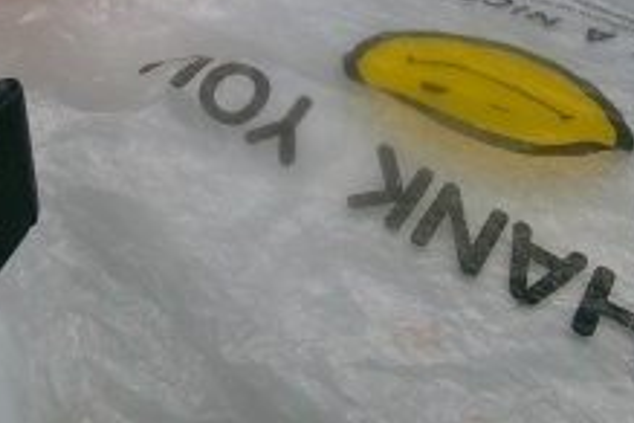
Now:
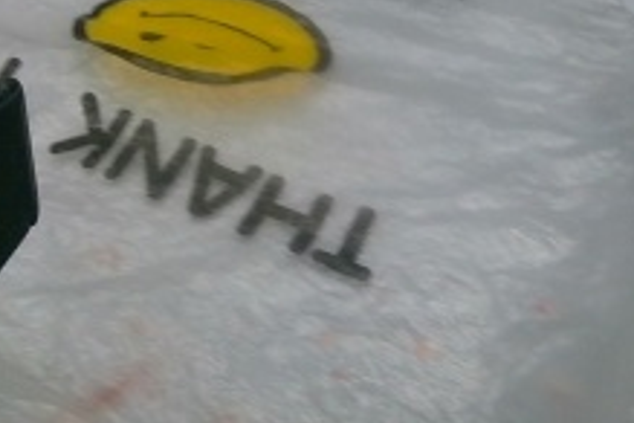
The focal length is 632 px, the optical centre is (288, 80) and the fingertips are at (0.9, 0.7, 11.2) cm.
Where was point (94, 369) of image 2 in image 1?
out of view
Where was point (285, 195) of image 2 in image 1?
[619, 293]
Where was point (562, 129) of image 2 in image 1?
out of view
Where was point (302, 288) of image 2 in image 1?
out of view
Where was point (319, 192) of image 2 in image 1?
out of view
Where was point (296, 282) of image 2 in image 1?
out of view
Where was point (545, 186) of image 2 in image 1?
out of view
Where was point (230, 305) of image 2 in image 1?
[586, 421]
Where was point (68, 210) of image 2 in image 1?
[379, 274]
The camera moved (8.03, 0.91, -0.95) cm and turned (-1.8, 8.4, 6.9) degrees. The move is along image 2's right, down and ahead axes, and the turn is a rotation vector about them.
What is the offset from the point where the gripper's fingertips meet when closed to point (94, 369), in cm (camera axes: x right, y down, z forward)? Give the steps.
Same point in image 1: out of view, so can't triangulate
Depth by eye ≈ 17.2 cm
Right of the camera = (x − centre x) × depth / focal length = (94 − 288) × 17.2 / 632 = -5.3 cm
Down from the camera = (y − centre y) × depth / focal length = (369 − 80) × 17.2 / 632 = 7.9 cm
Offset = (right, down, depth) − fingertips = (-5.3, 7.9, 17.2) − (0.9, 0.7, 11.2) = (-6.2, 7.2, 6.0) cm
Between the fingers? no
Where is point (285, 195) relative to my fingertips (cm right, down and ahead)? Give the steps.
Same point in image 1: (619, 293)
Lens distortion: small
Without the rotation = (619, 293) rotated by (1.8, -8.4, -6.9) degrees = (526, 226)
Shift in x = 526 − 285 = 241 px
Pixels from centre = 526 − 288 = 238 px
Depth = (focal length × move right − pixels from centre × move ahead) / shift = (632 × 8.03 − 238 × (-0.95)) / 241 = (5074.96 − (-226.1)) / 241 = 5301.06 / 241 = 22.0 cm
Right of the camera = (x − centre x) × depth / focal length = (285 − 288) × 22.0 / 632 = -0.1 cm
Down from the camera = (y − centre y) × depth / focal length = (195 − 80) × 22.0 / 632 = 4.0 cm
Offset = (right, down, depth) − fingertips = (-0.1, 4.0, 22.0) − (0.9, 0.7, 11.2) = (-1.0, 3.3, 10.8) cm
Between the fingers? no
